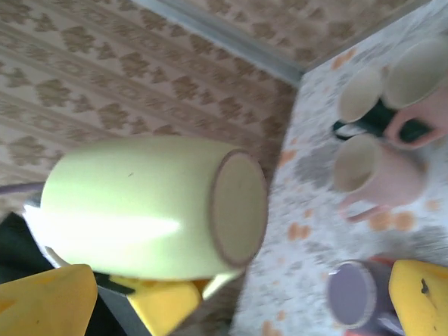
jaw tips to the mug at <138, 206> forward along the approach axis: 0.04 m
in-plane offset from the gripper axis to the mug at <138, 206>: 0.04 m left and 0.00 m up
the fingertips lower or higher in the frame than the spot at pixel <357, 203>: lower
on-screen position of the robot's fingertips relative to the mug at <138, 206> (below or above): below
